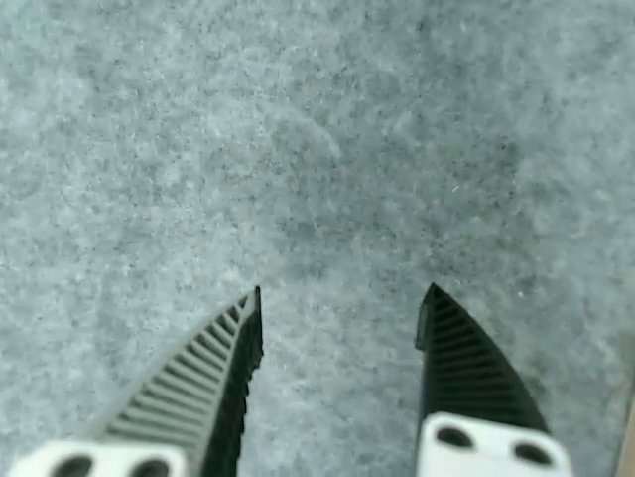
[request] What's the depth of the point at (556, 321) in this frame? Use mm. No need to be exact.
[reply] Its depth is about 159 mm.
[request] What's the depth of the point at (603, 273) in this frame? Use mm. No need to be exact.
[reply] Its depth is about 157 mm.
[request] What's the depth of the point at (337, 294) in this frame? Use mm. No need to be exact.
[reply] Its depth is about 156 mm.
[request] What's the depth of the point at (479, 46) in this frame? Use mm. No need to be exact.
[reply] Its depth is about 147 mm.
[request] What's the depth of the point at (544, 459) in this frame? Use mm. No need to be exact.
[reply] Its depth is about 72 mm.
[request] What's the depth of the point at (45, 374) in this frame? Use mm. No need to be exact.
[reply] Its depth is about 157 mm.
[request] Tell me the distance from the viewpoint to the point at (31, 267). Use mm. No need to be exact.
[reply] It's 152 mm away.
